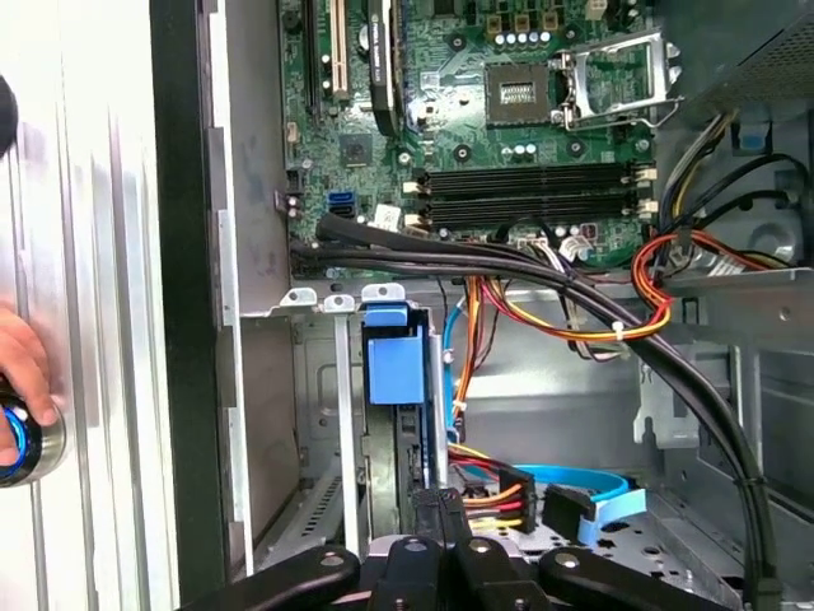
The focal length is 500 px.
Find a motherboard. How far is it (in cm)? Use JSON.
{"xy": [425, 124], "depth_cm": 33.9}
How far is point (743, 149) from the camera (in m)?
0.335
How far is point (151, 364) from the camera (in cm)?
37.1
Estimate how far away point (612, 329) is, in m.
0.251
